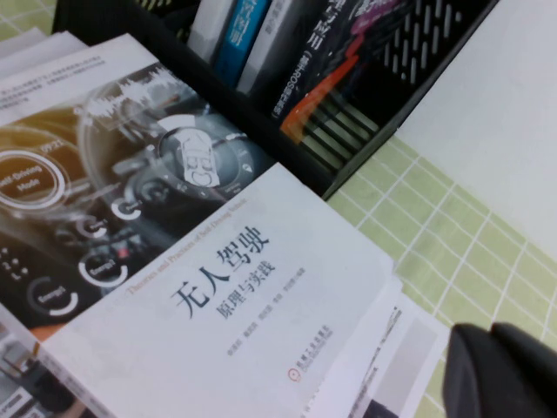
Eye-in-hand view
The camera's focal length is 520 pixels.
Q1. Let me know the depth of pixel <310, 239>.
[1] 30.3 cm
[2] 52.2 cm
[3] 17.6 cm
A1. 1

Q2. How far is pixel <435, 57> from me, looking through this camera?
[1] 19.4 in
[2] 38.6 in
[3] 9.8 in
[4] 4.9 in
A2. 1

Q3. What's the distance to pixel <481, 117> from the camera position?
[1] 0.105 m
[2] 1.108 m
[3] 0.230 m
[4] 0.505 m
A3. 4

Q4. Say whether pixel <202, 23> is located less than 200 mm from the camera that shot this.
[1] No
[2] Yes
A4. 1

